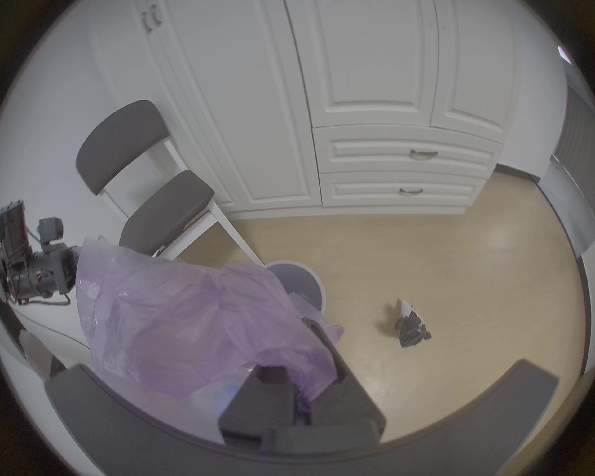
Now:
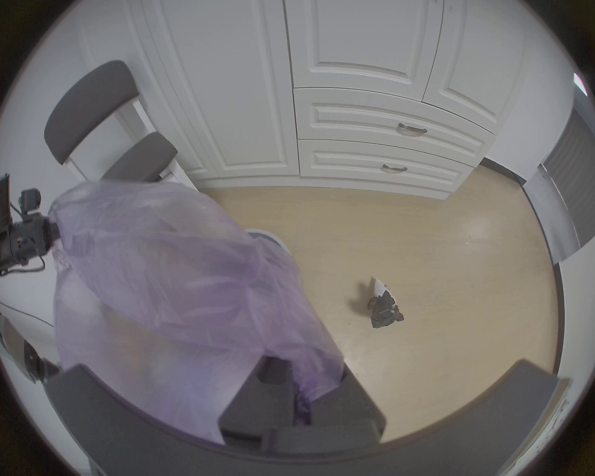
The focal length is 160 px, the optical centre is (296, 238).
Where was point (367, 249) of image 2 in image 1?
[391, 272]
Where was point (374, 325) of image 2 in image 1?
[402, 345]
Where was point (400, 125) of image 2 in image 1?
[411, 151]
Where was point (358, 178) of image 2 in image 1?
[377, 204]
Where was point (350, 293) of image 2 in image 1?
[377, 316]
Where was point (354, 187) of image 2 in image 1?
[374, 212]
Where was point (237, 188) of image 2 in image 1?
[263, 219]
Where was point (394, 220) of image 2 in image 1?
[415, 241]
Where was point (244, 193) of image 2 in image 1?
[270, 224]
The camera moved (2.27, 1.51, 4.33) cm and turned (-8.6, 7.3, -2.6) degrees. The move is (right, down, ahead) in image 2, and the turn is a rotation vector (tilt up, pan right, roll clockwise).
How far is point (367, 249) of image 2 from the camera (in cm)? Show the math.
Same point in image 1: (391, 272)
Lens distortion: too large to triangulate
Depth by eye ~ 59.3 cm
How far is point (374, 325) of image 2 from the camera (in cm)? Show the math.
Same point in image 1: (402, 345)
Lens distortion: too large to triangulate
Depth by eye ~ 36.6 cm
